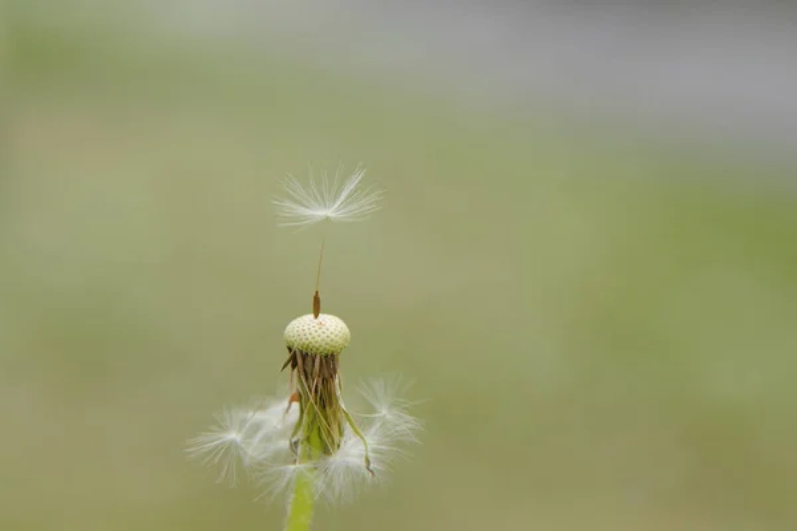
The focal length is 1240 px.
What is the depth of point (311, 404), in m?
0.145
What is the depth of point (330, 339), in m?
0.143
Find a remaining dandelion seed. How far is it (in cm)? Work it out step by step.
Position in the image: (326, 199)
Edges: (275, 205), (383, 194)
Span in pixels = sqrt((383 - 275)^2 + (205 - 194)^2) = 109 px
Physical span ≈ 1.5 cm
Distance from the camera = focal length * physical span / span in pixels = 1240 * 1.5 / 109 = 17.1 cm
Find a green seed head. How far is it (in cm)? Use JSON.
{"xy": [318, 335], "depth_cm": 14.3}
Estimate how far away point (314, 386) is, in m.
0.145
